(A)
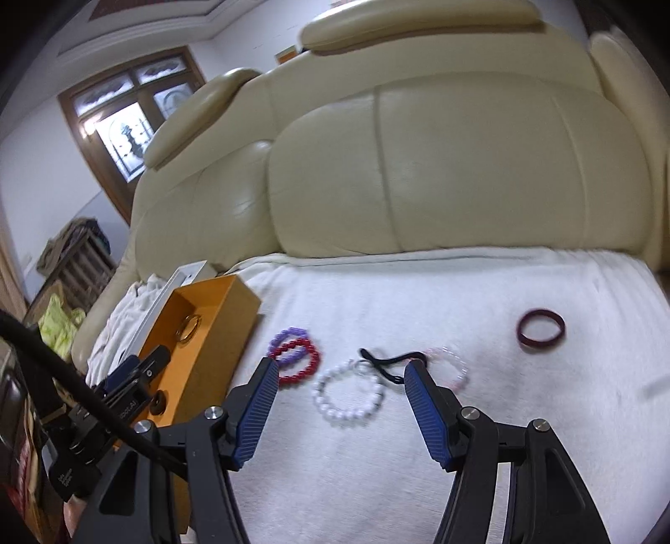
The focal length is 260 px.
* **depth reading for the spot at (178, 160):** 62 cm
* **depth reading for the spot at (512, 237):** 27 cm
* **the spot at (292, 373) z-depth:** 27 cm
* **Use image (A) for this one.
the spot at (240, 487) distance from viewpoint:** 19 cm
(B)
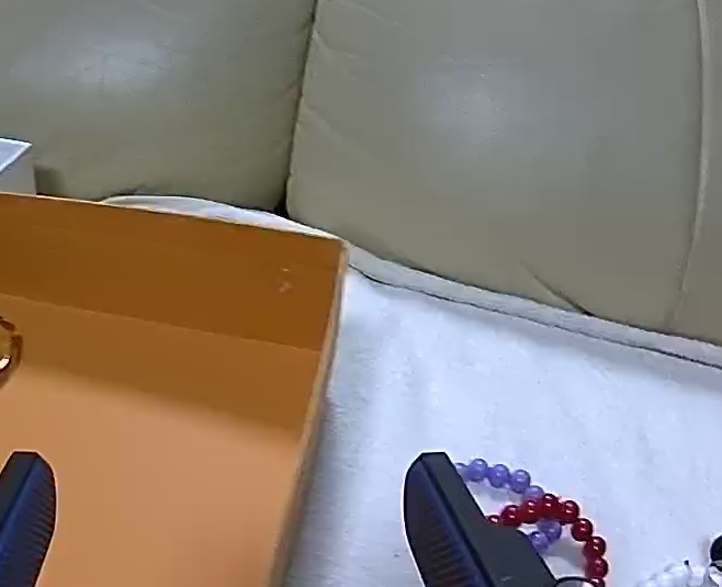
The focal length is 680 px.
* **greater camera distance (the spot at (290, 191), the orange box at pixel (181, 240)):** the spot at (290, 191)
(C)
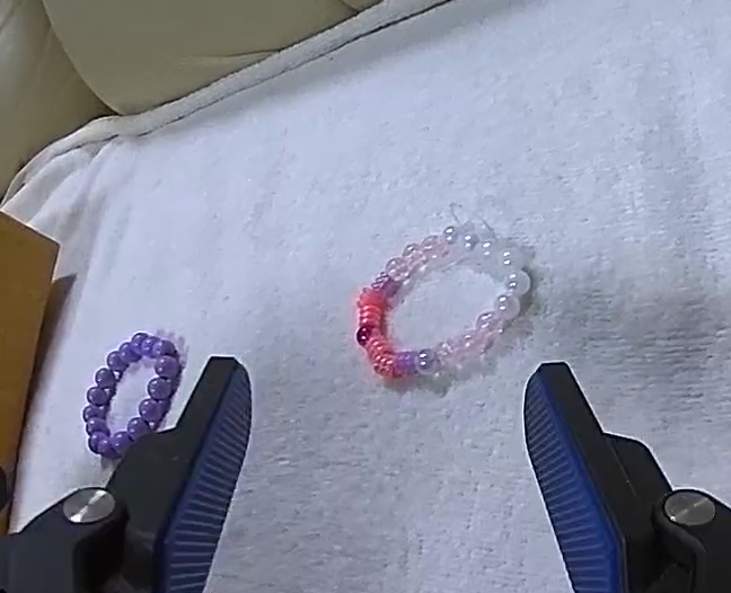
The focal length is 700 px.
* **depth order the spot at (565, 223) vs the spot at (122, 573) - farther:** the spot at (565, 223)
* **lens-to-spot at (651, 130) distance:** 20 cm
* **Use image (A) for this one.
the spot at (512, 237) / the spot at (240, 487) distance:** 43 cm
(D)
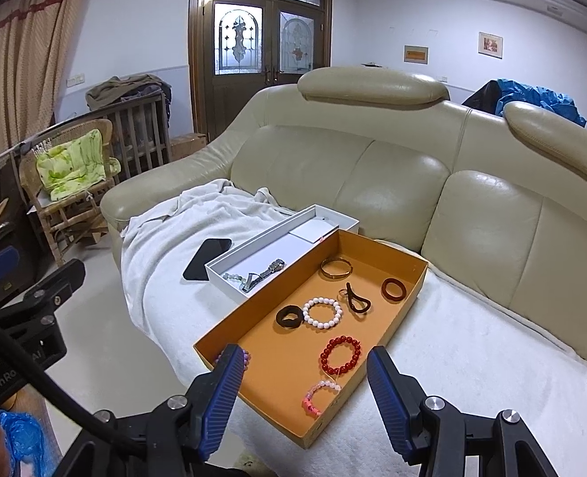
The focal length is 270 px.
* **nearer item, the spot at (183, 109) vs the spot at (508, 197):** the spot at (508, 197)
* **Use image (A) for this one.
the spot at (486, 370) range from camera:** 20 cm
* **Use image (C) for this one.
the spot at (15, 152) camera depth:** 51 cm
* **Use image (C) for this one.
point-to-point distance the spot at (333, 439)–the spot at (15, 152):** 44 cm
